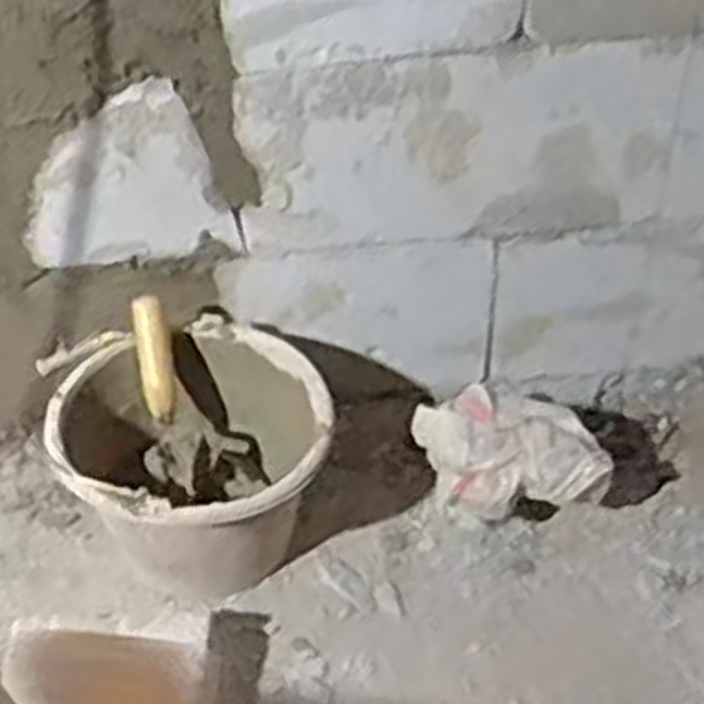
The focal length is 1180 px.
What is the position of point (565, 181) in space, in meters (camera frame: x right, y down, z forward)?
(0.216, -0.170, 1.274)

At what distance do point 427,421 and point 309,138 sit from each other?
1.030ft

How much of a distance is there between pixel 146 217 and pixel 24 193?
0.129 metres

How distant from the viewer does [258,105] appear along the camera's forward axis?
3.975 ft

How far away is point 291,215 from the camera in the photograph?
1.295 metres

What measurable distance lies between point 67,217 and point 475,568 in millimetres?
574

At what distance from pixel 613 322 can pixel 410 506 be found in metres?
0.331

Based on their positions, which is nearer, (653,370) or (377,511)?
(377,511)

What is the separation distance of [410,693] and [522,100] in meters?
0.605

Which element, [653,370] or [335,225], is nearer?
[335,225]

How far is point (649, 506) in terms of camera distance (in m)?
1.344

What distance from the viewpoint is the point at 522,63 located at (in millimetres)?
1227

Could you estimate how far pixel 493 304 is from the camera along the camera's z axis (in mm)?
1375

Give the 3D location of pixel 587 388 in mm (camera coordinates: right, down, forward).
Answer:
(282, 49, 1468)

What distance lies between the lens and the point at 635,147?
1.288 m

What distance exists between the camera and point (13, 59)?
1.139 m

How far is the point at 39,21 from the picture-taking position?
1.123m

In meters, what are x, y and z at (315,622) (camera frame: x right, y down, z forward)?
(-0.038, 0.280, 1.196)

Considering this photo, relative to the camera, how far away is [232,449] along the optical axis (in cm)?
130.7

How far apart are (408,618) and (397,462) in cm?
20.6
